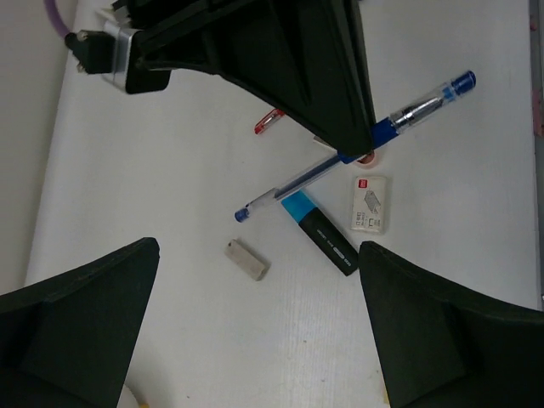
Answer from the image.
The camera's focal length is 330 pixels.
How far away from the viewer does the spot at (x=354, y=60) sit?
Looks like 13.7 cm.
Work out how far the spot at (x=99, y=104) is from the camera's viewpoint.
Somewhere near 54.7 cm.
Is the spot at (x=439, y=127) less than 14 cm from the camera?
No.
What distance separates the spot at (x=142, y=148) from the camera?
About 48.6 cm from the camera.
